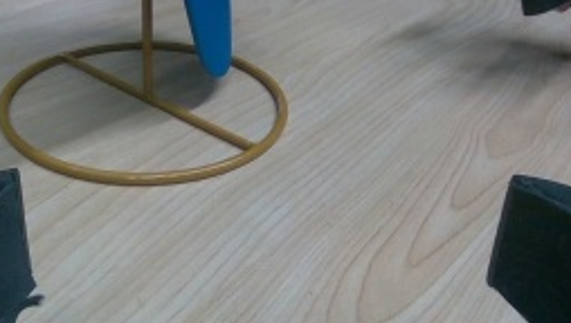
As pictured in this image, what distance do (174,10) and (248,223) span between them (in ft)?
0.888

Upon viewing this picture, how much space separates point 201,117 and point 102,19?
0.169m

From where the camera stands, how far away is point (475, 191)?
0.811 ft

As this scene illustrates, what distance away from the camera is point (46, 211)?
0.188 metres

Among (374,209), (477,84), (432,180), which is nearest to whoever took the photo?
(374,209)

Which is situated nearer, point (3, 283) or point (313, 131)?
point (3, 283)

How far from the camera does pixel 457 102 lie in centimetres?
32.9

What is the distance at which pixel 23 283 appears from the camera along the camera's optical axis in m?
0.080

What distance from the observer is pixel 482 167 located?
0.268m

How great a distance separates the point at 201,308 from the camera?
16.3 cm

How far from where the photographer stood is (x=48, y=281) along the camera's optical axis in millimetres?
160

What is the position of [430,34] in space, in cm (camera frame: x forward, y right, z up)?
(43.1, 11.8, 10.6)

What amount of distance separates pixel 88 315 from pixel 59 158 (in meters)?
0.094

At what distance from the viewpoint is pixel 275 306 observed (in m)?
0.170

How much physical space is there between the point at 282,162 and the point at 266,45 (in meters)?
0.150

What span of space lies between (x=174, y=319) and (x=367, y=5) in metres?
0.396

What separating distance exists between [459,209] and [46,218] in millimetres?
180

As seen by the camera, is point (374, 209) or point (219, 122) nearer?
point (374, 209)

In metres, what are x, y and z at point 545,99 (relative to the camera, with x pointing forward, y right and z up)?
(0.349, 0.168, 0.040)

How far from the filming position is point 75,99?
264 millimetres

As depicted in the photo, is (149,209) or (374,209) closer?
(149,209)

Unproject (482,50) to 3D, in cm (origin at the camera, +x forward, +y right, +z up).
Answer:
(41.5, 15.3, 8.8)

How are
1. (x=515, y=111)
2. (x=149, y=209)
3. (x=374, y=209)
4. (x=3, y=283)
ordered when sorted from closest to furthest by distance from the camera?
(x=3, y=283)
(x=149, y=209)
(x=374, y=209)
(x=515, y=111)
